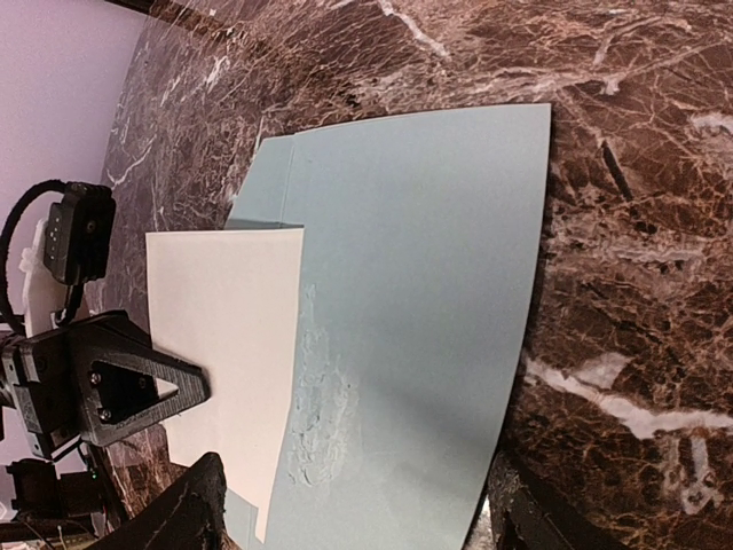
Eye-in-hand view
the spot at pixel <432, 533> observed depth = 10.3 cm
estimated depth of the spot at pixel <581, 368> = 8.4 cm
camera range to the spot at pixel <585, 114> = 8.5 cm
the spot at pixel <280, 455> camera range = 15.2 cm
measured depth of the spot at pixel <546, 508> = 6.3 cm
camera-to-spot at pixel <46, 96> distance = 44.1 cm
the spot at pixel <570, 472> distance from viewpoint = 8.1 cm
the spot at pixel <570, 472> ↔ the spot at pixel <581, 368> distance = 2.8 cm
